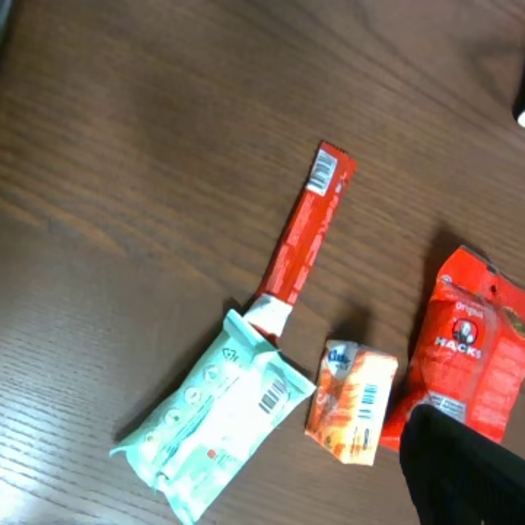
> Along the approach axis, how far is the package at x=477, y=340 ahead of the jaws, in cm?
20.4 centimeters.
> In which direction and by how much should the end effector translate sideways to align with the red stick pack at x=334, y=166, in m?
Right: 0.105 meters.
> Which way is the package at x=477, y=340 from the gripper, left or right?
Right.
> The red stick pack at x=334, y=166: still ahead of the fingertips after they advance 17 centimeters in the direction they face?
Yes.
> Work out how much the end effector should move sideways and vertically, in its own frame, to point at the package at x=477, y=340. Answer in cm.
Right: 20.0 centimeters / down: 12.3 centimeters.
